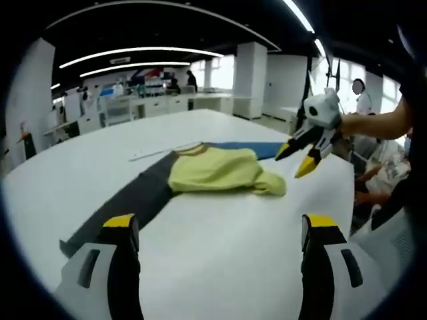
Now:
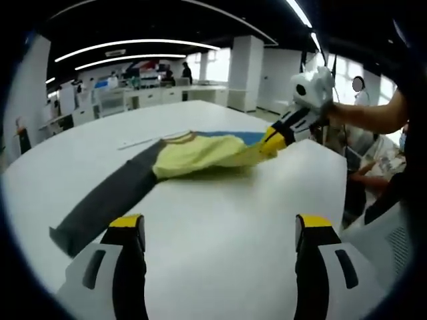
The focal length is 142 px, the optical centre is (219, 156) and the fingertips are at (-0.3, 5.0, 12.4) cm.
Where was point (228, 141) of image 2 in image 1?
[241, 153]
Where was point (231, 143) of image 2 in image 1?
[244, 156]
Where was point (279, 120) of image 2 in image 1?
[293, 137]
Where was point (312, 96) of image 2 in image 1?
[323, 115]
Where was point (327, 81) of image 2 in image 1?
[333, 99]
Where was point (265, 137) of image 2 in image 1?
[279, 151]
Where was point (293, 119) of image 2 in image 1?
[307, 136]
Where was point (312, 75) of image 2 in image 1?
[321, 96]
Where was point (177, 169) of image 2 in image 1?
[193, 182]
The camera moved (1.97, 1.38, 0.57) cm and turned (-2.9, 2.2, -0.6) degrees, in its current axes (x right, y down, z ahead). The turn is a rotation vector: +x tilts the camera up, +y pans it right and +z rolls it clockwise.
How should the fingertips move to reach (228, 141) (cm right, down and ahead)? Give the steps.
In image 1: (241, 153)
Lens distortion: small
With the camera's turn undone = (241, 153) rotated by (2.9, -2.2, 0.6) degrees = (236, 146)
Shift in x = 236 - 228 = 8 px, too small to triangulate
Depth by eye ≈ 33.3 cm
Right of the camera ≈ 2.1 cm
Down from the camera ≈ -3.8 cm
From the fingertips = (right, down, depth) - fingertips = (2.1, -3.8, 33.3) - (-0.3, 5.0, 12.4) = (2.4, -8.8, 20.9) cm
Would closing now pinch that exact spot? no
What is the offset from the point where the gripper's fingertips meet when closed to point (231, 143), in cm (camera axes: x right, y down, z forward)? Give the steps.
In image 1: (244, 156)
Lens distortion: small
With the camera's turn undone = (244, 156) rotated by (2.9, -2.2, 0.6) degrees = (238, 149)
Shift in x = 238 - 231 = 7 px, too small to triangulate
Depth by eye ≈ 33.0 cm
Right of the camera = (x - centre x) * depth / focal length = (231 - 219) * 33.0 / 142 = 2.8 cm
Down from the camera = (y - centre y) * depth / focal length = (143 - 156) * 33.0 / 142 = -3.0 cm
From the fingertips = (right, down, depth) - fingertips = (2.8, -3.0, 33.0) - (-0.3, 5.0, 12.4) = (3.1, -8.0, 20.6) cm
Would closing now pinch that exact spot? no
